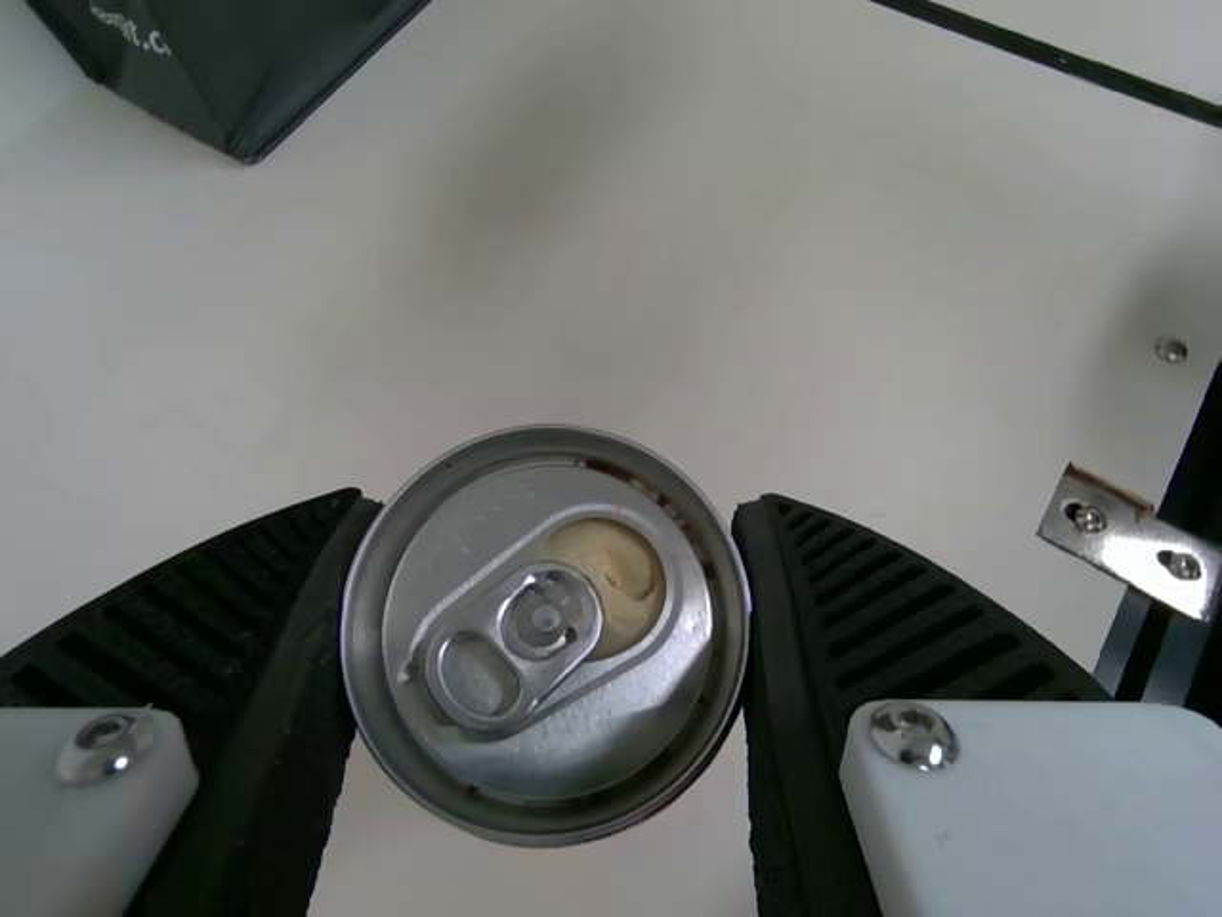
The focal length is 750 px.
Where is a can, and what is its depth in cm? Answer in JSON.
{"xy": [548, 600], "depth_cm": 10.0}
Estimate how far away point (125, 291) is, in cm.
37.1
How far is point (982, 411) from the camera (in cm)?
33.6
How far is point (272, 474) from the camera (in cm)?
33.2
